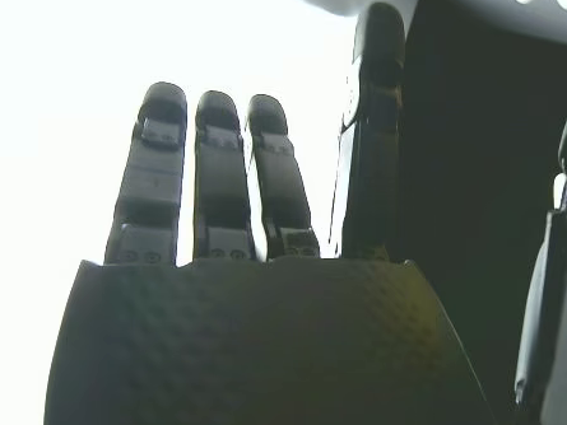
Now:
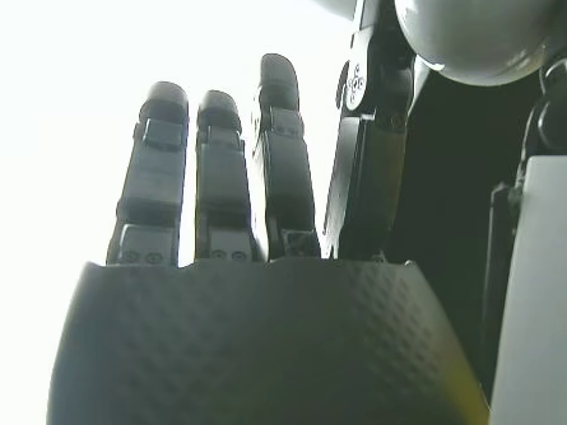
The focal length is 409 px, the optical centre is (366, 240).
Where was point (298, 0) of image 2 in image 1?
out of view
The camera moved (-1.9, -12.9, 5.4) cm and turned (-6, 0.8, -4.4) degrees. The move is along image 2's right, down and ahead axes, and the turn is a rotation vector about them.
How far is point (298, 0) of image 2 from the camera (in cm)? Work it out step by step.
Match in image 1: out of view, so can't triangulate
Estimated depth ≈ 43.8 cm
